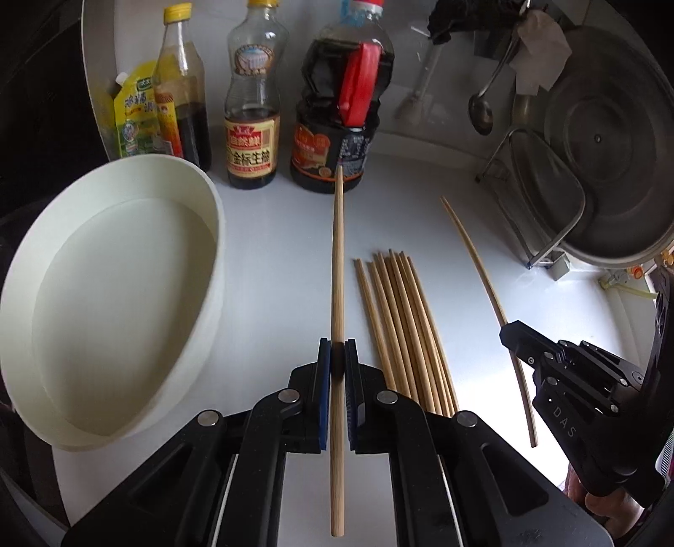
- In terms of depth, which comes first from the camera: pixel (x=378, y=277) or pixel (x=467, y=150)?
- Pixel (x=378, y=277) is closest.
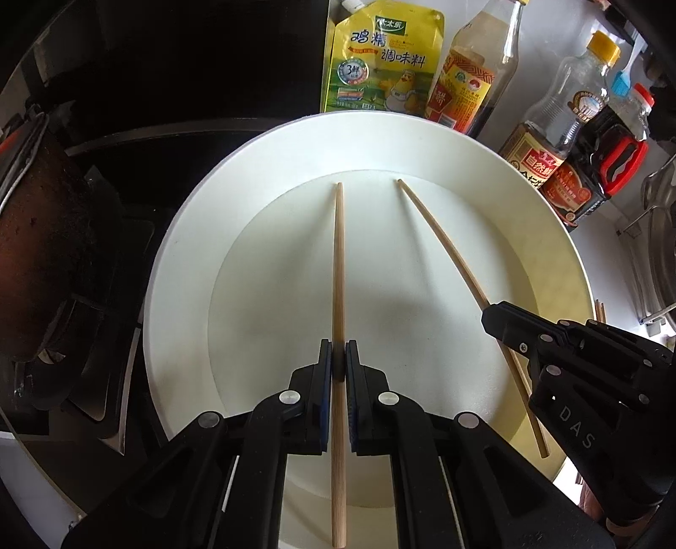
- In terms of depth, which comes first from the camera: pixel (x=361, y=422) or pixel (x=355, y=312)?
- Pixel (x=361, y=422) is closest.
